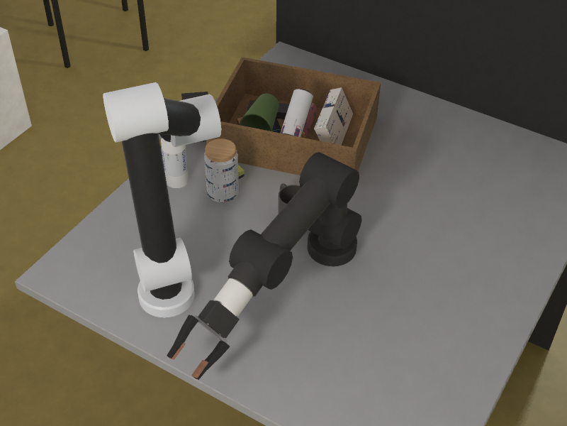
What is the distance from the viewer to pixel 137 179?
5.575 ft

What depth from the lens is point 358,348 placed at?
6.045 ft

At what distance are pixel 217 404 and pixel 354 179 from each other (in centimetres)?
116.8

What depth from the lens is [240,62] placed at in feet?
7.827

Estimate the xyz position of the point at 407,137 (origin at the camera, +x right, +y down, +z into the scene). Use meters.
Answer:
(0.343, -0.208, 2.349)

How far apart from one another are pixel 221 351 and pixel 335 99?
34.61 inches

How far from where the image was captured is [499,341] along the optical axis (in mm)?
1860

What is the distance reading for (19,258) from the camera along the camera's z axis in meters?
3.148

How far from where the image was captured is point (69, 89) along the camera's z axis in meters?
3.876

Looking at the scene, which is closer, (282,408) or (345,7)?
(282,408)

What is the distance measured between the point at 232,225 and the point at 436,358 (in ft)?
1.974

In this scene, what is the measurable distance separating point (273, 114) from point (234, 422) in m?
1.009

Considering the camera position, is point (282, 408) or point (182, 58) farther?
point (182, 58)

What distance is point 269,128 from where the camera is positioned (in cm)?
228.2

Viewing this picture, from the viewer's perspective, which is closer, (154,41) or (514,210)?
(514,210)

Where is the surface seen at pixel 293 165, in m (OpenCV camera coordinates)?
(0.027, -0.122, 2.216)

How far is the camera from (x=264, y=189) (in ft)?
7.202
